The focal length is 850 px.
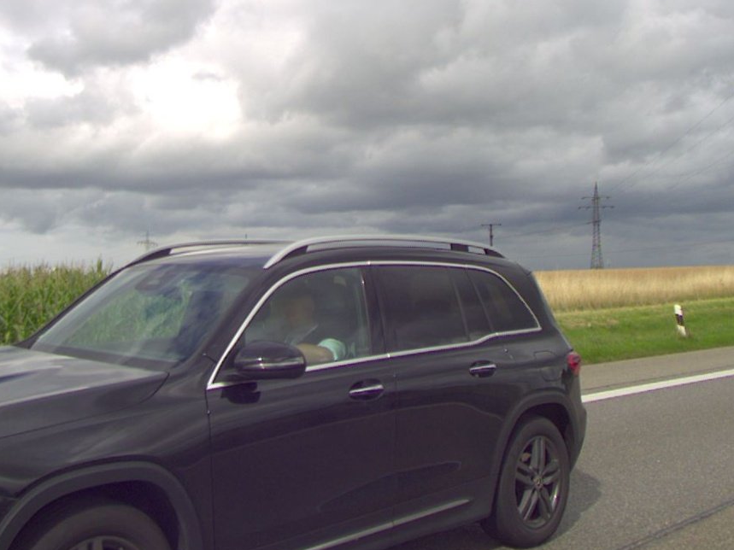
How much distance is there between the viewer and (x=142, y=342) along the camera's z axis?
4655 mm

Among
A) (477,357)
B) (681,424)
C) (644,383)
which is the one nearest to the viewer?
(477,357)

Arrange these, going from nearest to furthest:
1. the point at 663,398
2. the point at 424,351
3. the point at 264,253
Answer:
the point at 424,351
the point at 264,253
the point at 663,398

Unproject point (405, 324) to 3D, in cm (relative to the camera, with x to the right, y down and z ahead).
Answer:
(20, 27, 490)

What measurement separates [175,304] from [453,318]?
1.60 meters

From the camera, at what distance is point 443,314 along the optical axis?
444cm

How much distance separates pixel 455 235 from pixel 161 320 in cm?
172

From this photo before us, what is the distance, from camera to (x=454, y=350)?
4.40 m

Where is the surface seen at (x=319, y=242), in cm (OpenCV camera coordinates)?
(-33, -21, 560)

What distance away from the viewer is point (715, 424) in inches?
353

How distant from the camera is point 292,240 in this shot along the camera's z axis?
540cm

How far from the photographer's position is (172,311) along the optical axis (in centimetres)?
486

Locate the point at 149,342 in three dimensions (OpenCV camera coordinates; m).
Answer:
(-1.24, 0.37, 4.69)

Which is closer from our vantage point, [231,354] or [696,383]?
[231,354]

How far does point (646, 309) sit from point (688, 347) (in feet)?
26.7

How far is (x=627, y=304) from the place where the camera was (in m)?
28.7

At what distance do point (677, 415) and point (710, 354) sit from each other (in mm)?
8225

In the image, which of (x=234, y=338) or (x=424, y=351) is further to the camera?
(x=234, y=338)

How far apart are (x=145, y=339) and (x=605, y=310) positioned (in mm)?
23001

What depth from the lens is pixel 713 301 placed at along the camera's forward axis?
30.8 m

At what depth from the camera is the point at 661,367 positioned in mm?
14537

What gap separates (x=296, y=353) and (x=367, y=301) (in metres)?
0.97

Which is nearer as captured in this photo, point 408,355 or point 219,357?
point 408,355
